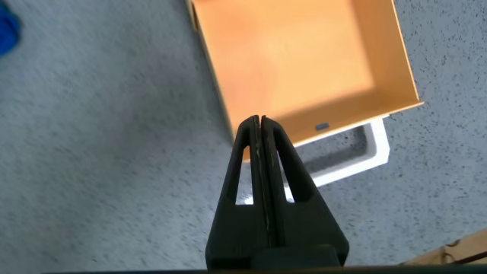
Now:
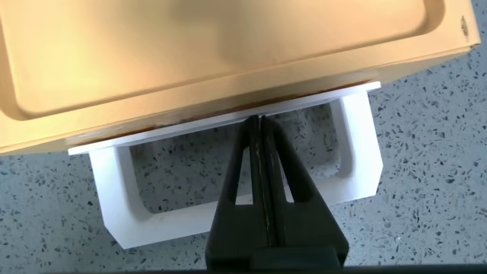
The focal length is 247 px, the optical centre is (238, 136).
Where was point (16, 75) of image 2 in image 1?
out of view
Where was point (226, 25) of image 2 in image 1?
out of view
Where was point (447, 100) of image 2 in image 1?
out of view
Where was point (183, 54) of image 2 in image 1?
out of view
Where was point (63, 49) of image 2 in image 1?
out of view
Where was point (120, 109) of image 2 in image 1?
out of view
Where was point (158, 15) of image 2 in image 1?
out of view
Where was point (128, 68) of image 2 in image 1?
out of view
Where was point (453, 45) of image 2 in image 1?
out of view
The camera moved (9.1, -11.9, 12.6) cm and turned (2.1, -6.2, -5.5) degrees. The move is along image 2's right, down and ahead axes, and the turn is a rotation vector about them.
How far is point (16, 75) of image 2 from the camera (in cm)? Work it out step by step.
Same point in image 1: out of view, so can't triangulate
Estimated depth ≈ 9.4 cm
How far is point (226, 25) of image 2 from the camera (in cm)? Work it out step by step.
Same point in image 1: out of view, so can't triangulate
Estimated depth ≈ 9.3 cm
